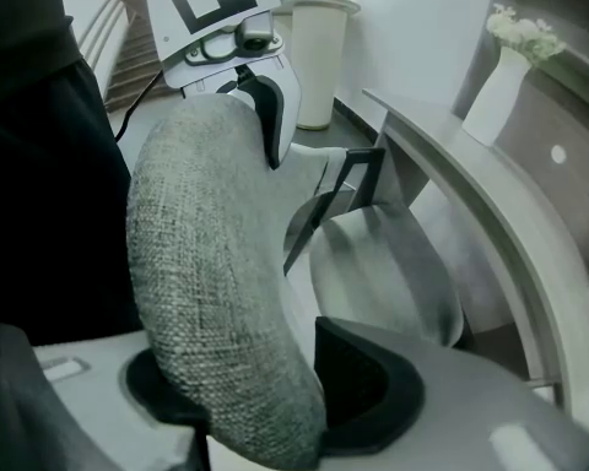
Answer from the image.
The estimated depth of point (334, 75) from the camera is 86.1 centimeters.
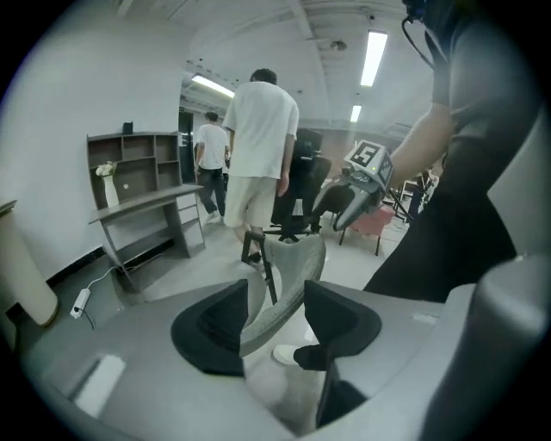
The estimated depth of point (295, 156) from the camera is 94.4 centimeters.
